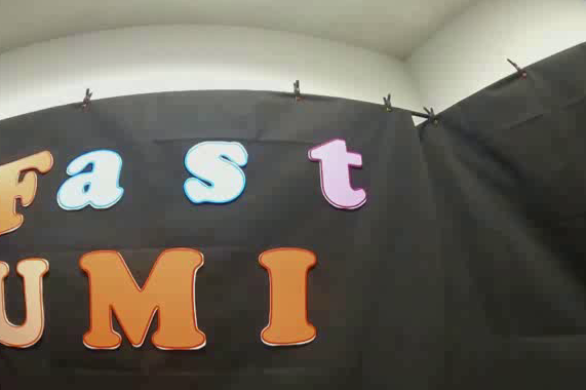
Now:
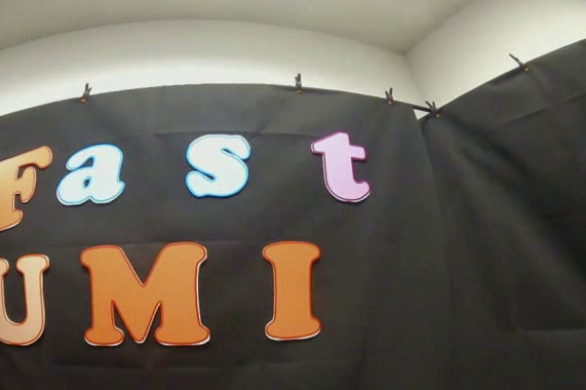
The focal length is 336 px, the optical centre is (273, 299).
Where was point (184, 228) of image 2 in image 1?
[181, 234]
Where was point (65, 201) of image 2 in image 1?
[65, 206]
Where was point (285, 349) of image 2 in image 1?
[281, 354]
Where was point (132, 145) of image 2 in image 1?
[132, 151]
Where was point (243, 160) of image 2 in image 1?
[241, 167]
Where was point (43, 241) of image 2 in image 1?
[43, 245]
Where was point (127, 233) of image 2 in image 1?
[126, 238]
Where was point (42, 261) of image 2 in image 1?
[42, 264]
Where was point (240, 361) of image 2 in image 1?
[236, 366]
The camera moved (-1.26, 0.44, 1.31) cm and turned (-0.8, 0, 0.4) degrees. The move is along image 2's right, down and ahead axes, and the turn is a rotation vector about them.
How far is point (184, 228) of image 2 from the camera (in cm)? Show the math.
Same point in image 1: (181, 234)
Lens distortion: too large to triangulate
Depth ≈ 90.9 cm
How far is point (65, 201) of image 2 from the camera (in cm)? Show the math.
Same point in image 1: (65, 206)
Lens distortion: too large to triangulate
Depth ≈ 86.8 cm
